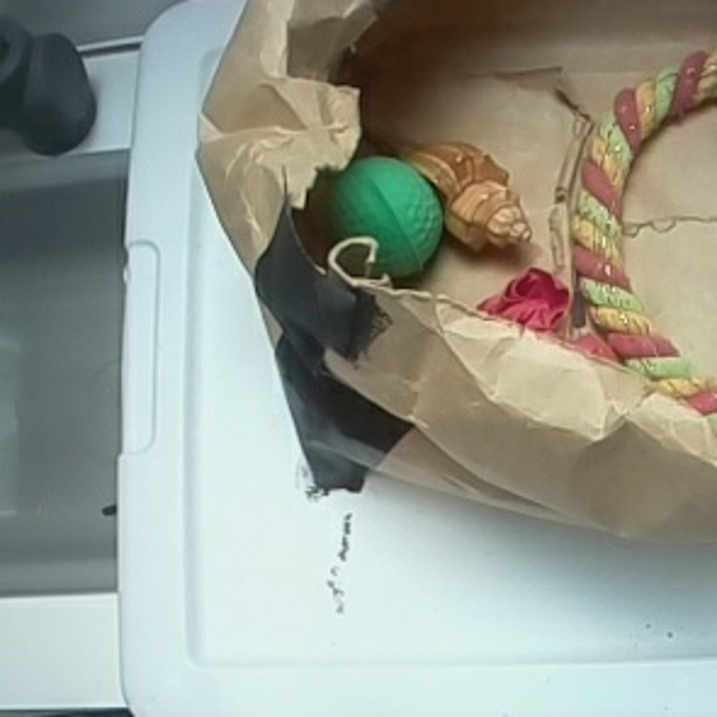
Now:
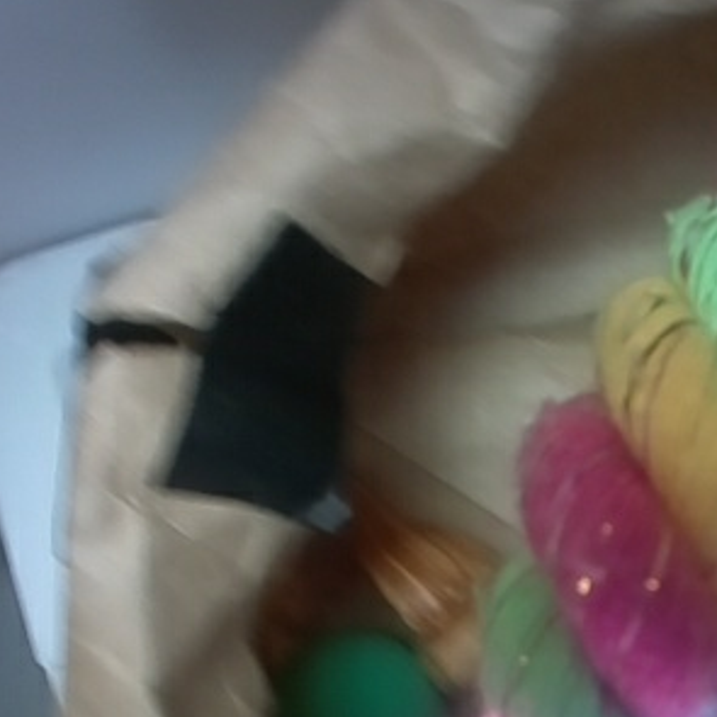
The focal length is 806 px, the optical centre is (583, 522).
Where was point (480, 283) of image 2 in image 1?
[480, 55]
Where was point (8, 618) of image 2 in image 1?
[112, 236]
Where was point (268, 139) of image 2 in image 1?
out of view
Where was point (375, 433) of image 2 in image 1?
[398, 130]
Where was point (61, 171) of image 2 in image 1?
out of view
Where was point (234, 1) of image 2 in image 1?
out of view
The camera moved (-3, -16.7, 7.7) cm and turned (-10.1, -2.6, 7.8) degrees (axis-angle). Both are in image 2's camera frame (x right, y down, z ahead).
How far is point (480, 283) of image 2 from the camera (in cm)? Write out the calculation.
Match in image 1: (480, 55)
Lens distortion: too large to triangulate
Depth ≈ 19.1 cm
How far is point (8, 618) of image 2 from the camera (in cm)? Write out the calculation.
Match in image 1: (112, 236)
Lens distortion: too large to triangulate
Depth ≈ 21.4 cm
